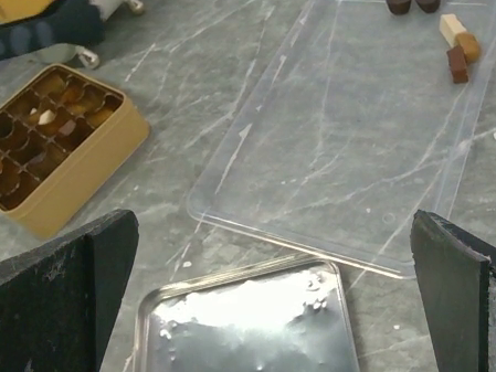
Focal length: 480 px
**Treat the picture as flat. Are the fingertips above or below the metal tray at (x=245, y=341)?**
above

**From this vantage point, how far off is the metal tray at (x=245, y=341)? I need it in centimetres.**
39.4

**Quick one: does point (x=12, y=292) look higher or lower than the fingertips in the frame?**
lower

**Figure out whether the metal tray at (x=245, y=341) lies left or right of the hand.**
left

